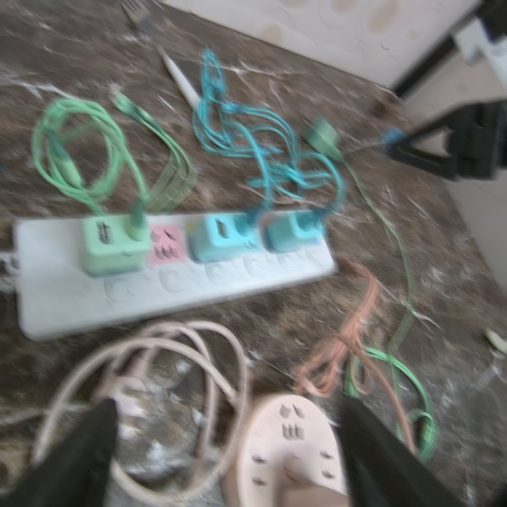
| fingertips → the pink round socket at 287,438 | 168mm |
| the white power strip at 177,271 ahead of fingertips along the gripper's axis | 145mm |
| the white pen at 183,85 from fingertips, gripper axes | 50mm left, then 105mm up, then 351mm forward |
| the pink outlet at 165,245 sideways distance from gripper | 50mm left |
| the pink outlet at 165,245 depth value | 243mm |
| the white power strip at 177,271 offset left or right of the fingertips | 39mm left |
